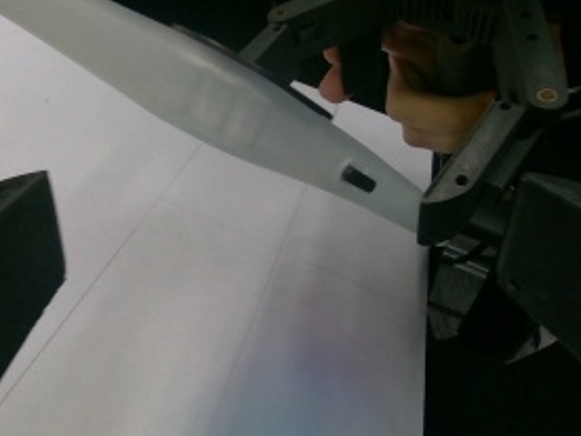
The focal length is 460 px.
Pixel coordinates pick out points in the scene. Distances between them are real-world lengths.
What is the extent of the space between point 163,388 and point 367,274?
0.542ft

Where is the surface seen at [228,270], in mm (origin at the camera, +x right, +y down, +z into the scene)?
(-40, 34, 291)

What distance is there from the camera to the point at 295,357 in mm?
263

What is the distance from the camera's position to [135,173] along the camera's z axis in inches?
12.84

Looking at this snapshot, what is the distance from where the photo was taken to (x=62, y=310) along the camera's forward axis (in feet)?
0.77

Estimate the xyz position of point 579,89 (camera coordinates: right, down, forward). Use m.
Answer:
(0.081, -0.036, 0.136)

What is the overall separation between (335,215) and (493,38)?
21.5cm

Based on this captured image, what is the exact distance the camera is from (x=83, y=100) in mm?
369

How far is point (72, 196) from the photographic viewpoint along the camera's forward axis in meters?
0.29

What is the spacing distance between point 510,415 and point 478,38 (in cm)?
22.7

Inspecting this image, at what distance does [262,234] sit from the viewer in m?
0.32

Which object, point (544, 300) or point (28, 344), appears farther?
point (28, 344)

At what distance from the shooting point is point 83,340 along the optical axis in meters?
0.23

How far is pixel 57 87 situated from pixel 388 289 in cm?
31.2

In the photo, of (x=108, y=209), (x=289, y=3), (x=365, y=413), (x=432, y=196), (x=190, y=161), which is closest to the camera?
(x=432, y=196)

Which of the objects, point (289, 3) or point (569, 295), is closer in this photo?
point (569, 295)

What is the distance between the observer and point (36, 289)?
0.259 feet

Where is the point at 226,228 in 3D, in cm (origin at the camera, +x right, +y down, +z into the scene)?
(-4.5, 0.7, 31.7)

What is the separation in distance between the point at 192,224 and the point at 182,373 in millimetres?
110

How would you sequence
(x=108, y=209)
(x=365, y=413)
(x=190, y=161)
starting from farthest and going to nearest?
1. (x=190, y=161)
2. (x=108, y=209)
3. (x=365, y=413)

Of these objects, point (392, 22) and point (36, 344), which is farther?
point (36, 344)

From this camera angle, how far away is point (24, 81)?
1.190 feet

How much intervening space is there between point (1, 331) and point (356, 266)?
0.28 m
